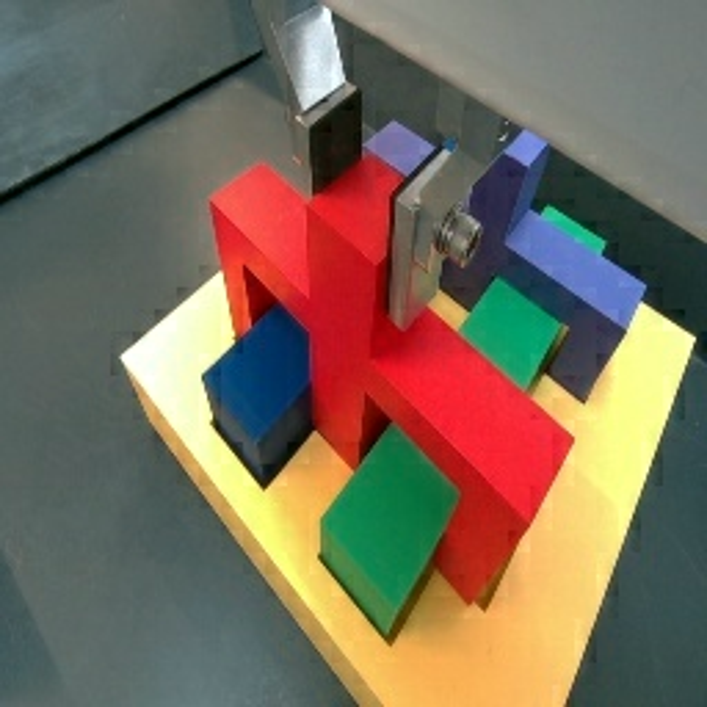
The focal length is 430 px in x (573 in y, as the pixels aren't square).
Query: depth from camera for pixel (305, 81)
Result: Approximately 117 millimetres
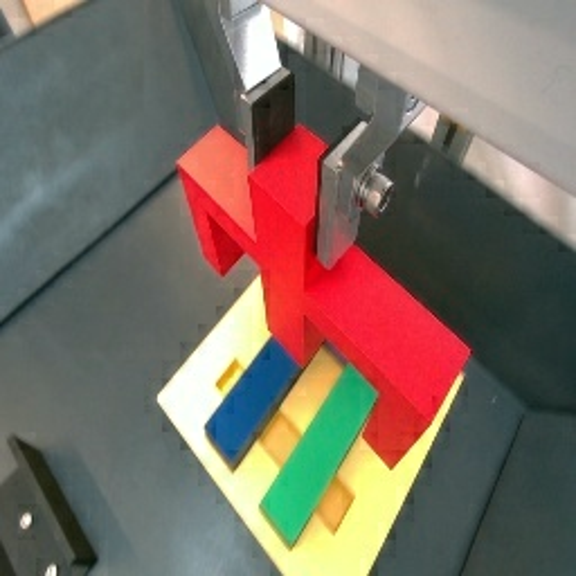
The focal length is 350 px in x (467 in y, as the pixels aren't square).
Query: depth from camera for pixel (97, 190)
Result: Approximately 496 millimetres
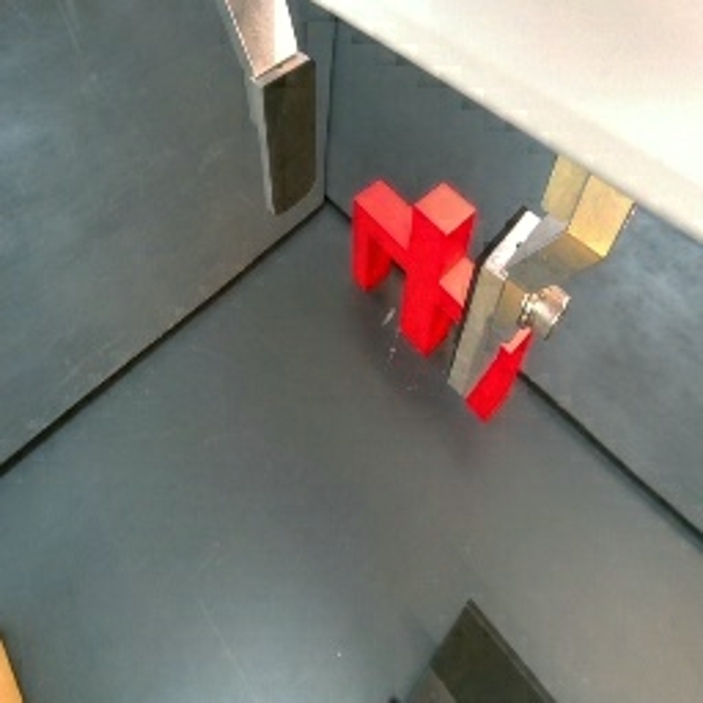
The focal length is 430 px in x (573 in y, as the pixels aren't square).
Query: depth from camera for pixel (600, 344)
Result: Approximately 316 millimetres
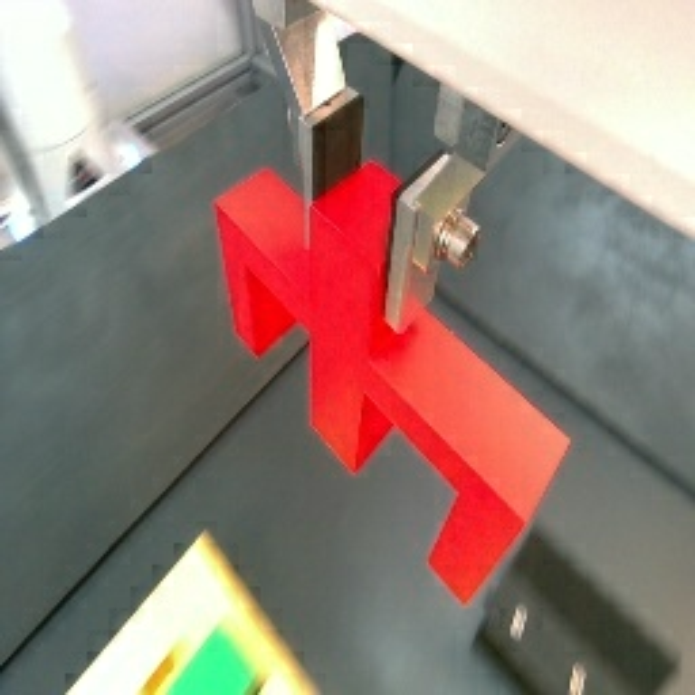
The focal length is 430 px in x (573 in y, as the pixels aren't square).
Query: depth from camera for pixel (408, 452)
Result: Approximately 440 millimetres
